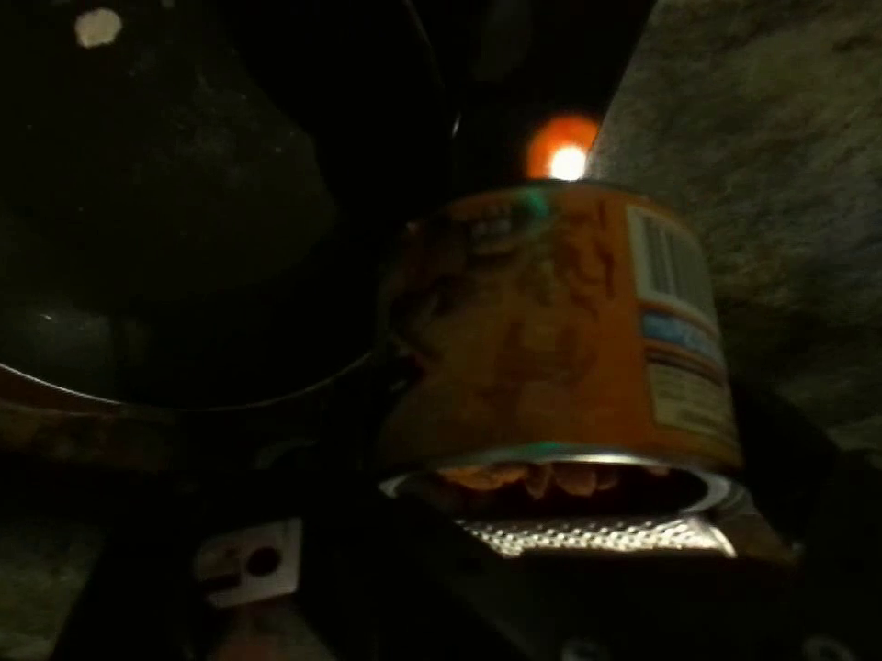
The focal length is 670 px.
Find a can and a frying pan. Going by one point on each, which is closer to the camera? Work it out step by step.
Can: pixel (548, 315), depth ≈ 12.3 cm
Frying pan: pixel (87, 209), depth ≈ 24.8 cm
Compare the depths: 12.3 < 24.8
Closer: can
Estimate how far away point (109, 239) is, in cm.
25.6
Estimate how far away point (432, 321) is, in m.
0.134
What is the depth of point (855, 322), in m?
0.371
